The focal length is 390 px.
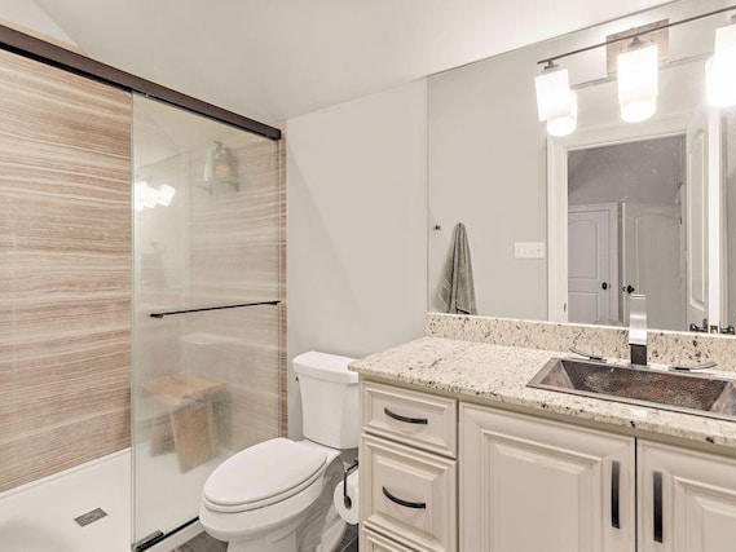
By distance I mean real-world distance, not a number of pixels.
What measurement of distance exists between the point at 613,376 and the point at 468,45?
1.36 meters

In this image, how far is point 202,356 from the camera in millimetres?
1957

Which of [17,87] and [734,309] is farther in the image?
[17,87]

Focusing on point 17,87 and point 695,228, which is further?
point 17,87

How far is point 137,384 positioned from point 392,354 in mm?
1123

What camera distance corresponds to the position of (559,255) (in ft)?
4.84

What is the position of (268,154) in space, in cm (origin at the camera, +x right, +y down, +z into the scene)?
(-57, -70, 227)

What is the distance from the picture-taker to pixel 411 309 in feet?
5.97

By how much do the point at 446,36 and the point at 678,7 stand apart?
2.53ft

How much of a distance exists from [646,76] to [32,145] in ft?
8.35

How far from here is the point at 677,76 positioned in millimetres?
1284

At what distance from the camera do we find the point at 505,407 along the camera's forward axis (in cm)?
102

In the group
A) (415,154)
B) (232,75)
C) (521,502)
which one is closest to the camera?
(521,502)

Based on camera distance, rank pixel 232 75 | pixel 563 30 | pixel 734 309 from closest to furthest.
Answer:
pixel 734 309, pixel 563 30, pixel 232 75

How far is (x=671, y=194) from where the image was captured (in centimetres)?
130

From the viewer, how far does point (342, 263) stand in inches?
81.1

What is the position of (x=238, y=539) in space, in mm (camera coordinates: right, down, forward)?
(-459, 936, 1401)

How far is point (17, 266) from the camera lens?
182cm

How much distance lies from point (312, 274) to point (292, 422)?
86cm

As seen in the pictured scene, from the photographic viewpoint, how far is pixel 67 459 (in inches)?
78.2

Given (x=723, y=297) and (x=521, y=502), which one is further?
(x=723, y=297)

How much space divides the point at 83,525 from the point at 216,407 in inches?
28.1

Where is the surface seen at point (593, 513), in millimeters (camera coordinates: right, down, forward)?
(519, 549, 904)
